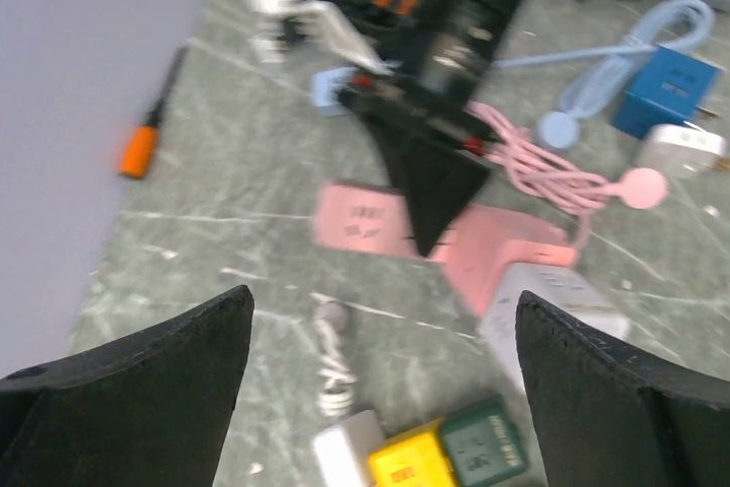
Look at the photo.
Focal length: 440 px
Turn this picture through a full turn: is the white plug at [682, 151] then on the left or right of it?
Right
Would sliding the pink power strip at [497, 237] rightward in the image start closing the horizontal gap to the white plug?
Yes
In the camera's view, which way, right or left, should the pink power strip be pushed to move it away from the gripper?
Right
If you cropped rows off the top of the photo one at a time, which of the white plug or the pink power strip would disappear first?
The white plug
